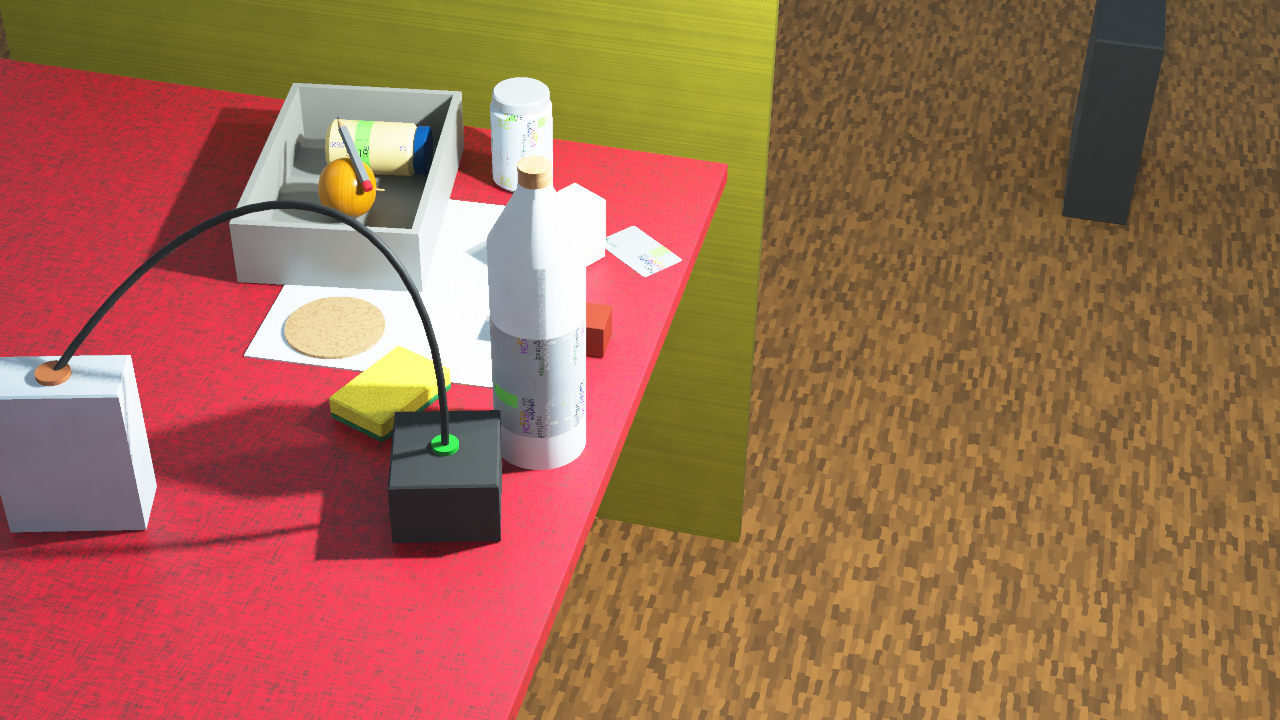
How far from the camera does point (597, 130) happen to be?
2430 mm

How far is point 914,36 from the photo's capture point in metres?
4.168

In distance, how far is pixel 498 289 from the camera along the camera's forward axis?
1589mm

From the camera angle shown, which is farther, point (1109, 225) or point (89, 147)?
point (1109, 225)

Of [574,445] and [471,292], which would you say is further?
[471,292]

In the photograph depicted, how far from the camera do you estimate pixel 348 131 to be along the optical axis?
1994 millimetres

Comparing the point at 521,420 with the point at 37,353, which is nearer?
the point at 521,420

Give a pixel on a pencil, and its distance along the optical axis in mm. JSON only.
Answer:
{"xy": [354, 156], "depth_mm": 1980}

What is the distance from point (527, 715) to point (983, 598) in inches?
28.52

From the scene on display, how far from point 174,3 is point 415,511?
1.165 metres

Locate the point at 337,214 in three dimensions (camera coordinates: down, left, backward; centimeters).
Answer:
(-12.2, 25.3, -150.1)

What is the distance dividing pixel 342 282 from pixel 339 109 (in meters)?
0.300

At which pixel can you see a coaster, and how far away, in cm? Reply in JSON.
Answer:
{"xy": [335, 327], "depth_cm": 186.0}

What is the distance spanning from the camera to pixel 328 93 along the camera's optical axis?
83.18 inches

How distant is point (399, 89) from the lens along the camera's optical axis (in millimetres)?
2109

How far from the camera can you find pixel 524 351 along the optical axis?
5.297 ft

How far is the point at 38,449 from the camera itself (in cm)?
156.0

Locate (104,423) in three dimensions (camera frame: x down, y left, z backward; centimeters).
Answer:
(5.5, 46.1, -154.6)

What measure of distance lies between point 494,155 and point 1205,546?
141.7cm
